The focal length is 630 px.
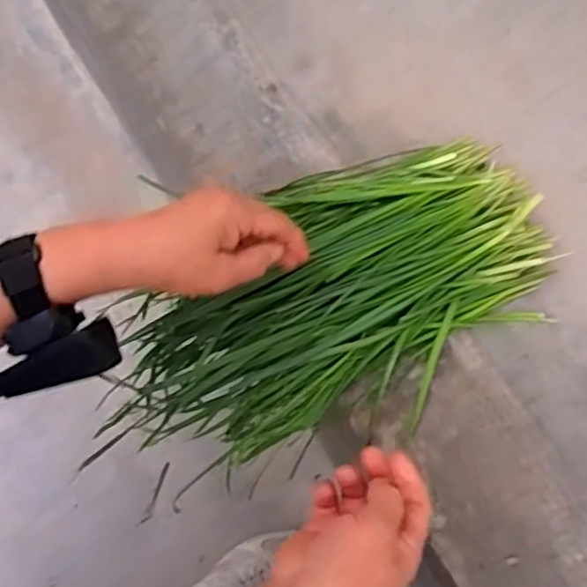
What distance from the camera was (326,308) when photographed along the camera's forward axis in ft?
1.502

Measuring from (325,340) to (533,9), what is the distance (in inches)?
15.93

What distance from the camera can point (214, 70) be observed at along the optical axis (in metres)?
0.583

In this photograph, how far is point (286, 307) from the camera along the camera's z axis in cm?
46.0

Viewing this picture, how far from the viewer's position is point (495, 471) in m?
0.455

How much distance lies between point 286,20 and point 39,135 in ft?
1.838

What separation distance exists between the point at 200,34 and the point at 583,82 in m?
0.361

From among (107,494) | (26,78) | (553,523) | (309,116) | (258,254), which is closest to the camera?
(258,254)

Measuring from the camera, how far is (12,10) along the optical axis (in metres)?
1.067

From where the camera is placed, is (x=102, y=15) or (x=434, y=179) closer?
(x=434, y=179)

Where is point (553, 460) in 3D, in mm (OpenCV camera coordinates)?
(190, 122, 459)

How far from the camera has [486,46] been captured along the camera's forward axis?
594mm

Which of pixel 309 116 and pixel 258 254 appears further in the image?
pixel 309 116

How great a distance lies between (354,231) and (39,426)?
53.9 centimetres

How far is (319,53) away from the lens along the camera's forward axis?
1.916 feet

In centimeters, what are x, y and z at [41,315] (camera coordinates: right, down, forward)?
(-14.1, 1.3, 35.3)

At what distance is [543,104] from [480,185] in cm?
15.9

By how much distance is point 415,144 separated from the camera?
554 millimetres

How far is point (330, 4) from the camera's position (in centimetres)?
60.1

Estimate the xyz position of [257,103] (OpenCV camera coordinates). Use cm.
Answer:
(-3.2, -17.1, 56.8)

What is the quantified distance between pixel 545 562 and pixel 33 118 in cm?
94.4

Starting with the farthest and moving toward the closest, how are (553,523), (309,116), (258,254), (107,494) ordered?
(107,494), (309,116), (553,523), (258,254)

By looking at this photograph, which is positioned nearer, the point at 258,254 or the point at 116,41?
the point at 258,254
